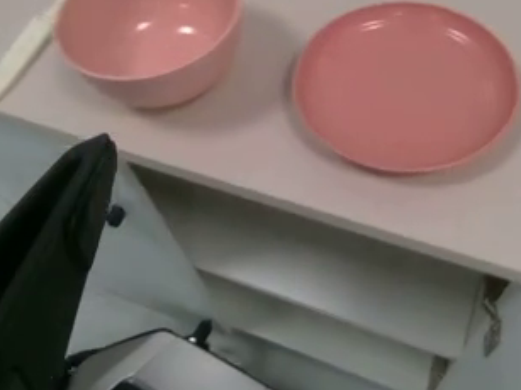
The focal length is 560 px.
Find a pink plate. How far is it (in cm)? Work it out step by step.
Position in the image: (406, 87)
Opposite edges: (292, 88), (520, 88)
Apparent size = 520 - 292 = 228 px
Real size ≈ 16.1 cm
Distance from the camera = focal length · real size / apparent size = 560 · 16.1 / 228 = 39.5 cm
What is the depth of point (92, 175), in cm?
10.7
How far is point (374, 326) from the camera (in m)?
0.684
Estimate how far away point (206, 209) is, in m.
0.787
